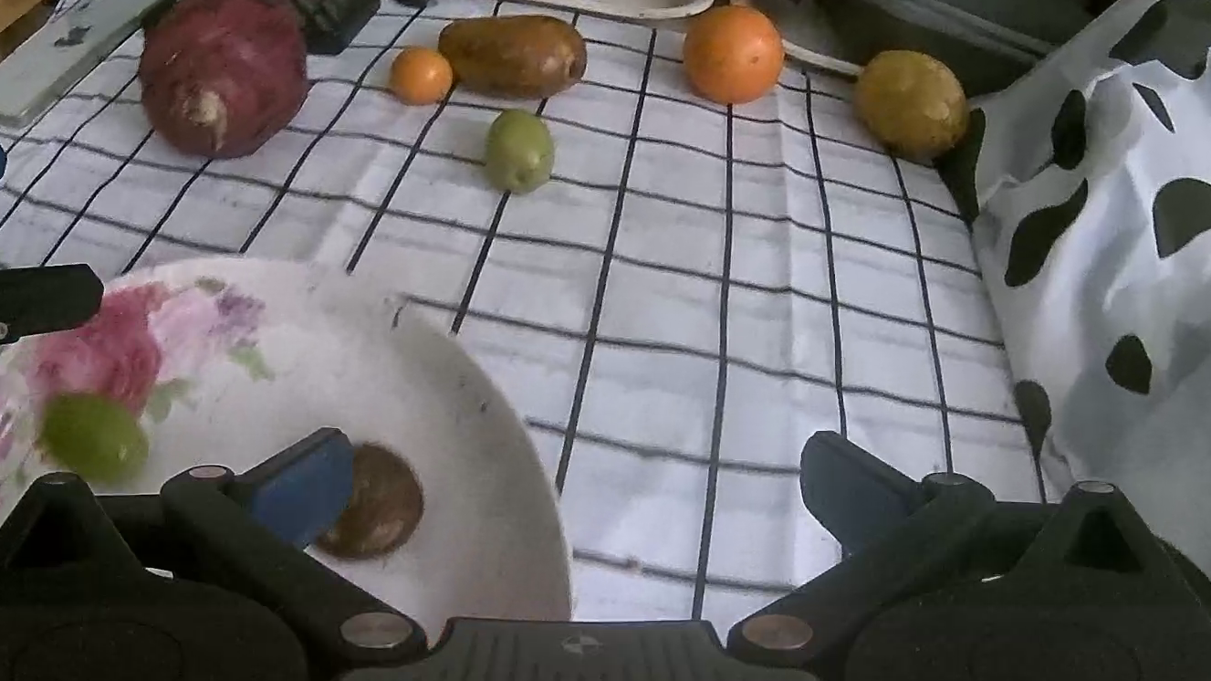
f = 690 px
Q1. Which direction should the dark brown round fruit @ <387, 502> be pushed, toward the camera or away from the camera, so it ends up the same distance from the lens as the green fruit @ <519, 143>?
a. away from the camera
b. toward the camera
A1. a

Q2. Were the two exactly the same model, which would appear tinier in this gripper's view, the green fruit @ <519, 143> or the dark brown round fruit @ <387, 502>?
a. the green fruit
b. the dark brown round fruit
A2. a

Q3. Which way would a fan aimed from the dark brown round fruit @ <387, 502> at the small orange fruit @ <732, 45> push the air, right or left as seen by the camera?
a. right
b. left
A3. a

Q4. Would the small orange fruit @ <732, 45> have to shift left in the image to move horizontally toward the green fruit @ <519, 143>?
a. no
b. yes
A4. b

